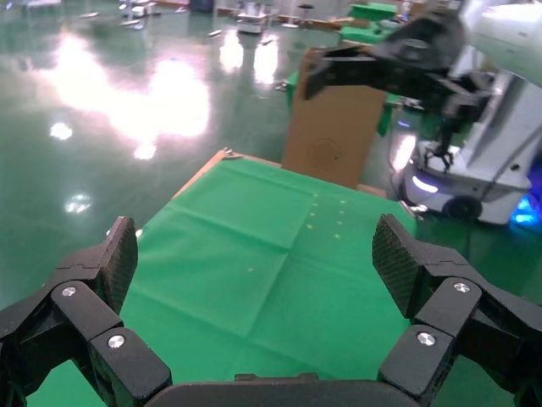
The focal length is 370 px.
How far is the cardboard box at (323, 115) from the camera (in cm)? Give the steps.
Real span ≈ 39.2 cm
Edges: (292, 107), (375, 130)
Apparent span = √((375 - 292)² + (130 - 107)²) = 86 px
Distance = focal length × real span / apparent span = 370 × 39.2 / 86 = 168.7 cm
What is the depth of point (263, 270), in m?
0.78
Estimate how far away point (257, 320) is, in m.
0.68
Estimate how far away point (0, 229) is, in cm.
176.6
